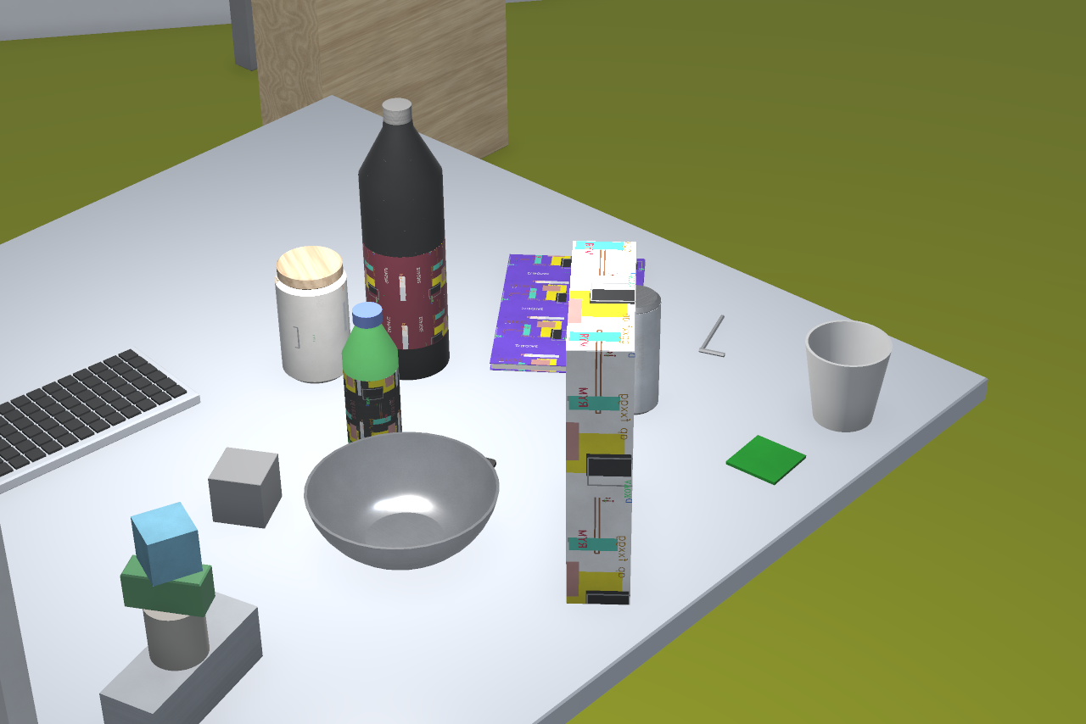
<question>Depth order question: does the block located at (166, 543) come after the bowl located at (401, 498) going away from the camera?
A. No
B. Yes</question>
<answer>A. No</answer>
<question>From the camera, how far is the surface at (184, 531)?
A. 1.00 m
B. 1.74 m
C. 3.02 m</question>
<answer>B. 1.74 m</answer>
<question>Is it the surface at (831, 161) or the bottle located at (405, 242) that's farther from the camera?
A. the bottle located at (405, 242)
B. the surface at (831, 161)</question>
<answer>B. the surface at (831, 161)</answer>
<question>The hex key located at (708, 339) is how far from the camera?
A. 2.33 m
B. 1.09 m</question>
<answer>A. 2.33 m</answer>
<question>Identify whichever of the surface at (411, 19) and the surface at (947, 572) lies farther from the camera.
A. the surface at (947, 572)
B. the surface at (411, 19)</question>
<answer>B. the surface at (411, 19)</answer>
<question>Work out how far the surface at (554, 1) is from the camera's viewpoint.
A. 2.31 m
B. 10.35 m
C. 4.89 m
D. 1.09 m</question>
<answer>C. 4.89 m</answer>
<question>Given the surface at (766, 254) and the surface at (99, 420), return the one closer to the camera.
A. the surface at (766, 254)
B. the surface at (99, 420)</question>
<answer>B. the surface at (99, 420)</answer>
